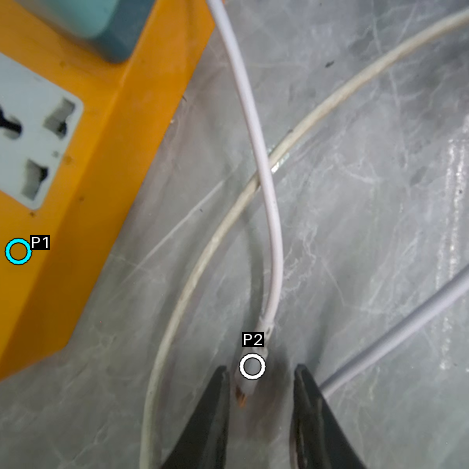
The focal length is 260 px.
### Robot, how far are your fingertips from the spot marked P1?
8.8 cm

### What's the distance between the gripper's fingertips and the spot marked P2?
0.6 cm

